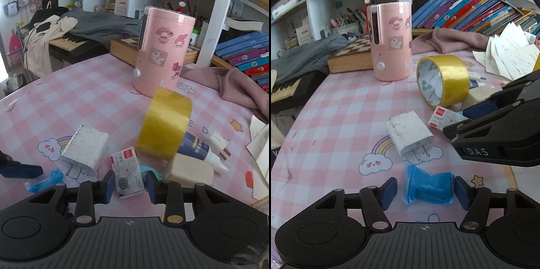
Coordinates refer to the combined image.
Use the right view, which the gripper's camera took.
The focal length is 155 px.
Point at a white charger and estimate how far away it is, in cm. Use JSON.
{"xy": [410, 133], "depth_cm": 17.5}
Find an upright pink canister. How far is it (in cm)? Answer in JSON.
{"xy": [390, 39], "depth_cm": 22.0}
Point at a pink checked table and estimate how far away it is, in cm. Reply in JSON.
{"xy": [342, 107], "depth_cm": 24.2}
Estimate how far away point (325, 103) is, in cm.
25.2
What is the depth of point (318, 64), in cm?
30.4
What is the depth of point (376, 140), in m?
0.20
